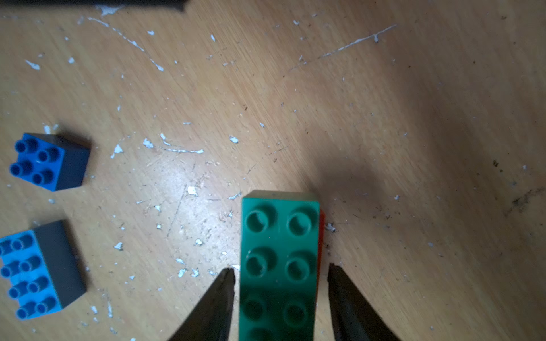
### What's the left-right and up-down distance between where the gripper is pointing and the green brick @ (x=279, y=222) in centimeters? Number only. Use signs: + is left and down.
[-0.1, -3.6]

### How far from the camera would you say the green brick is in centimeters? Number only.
7.6

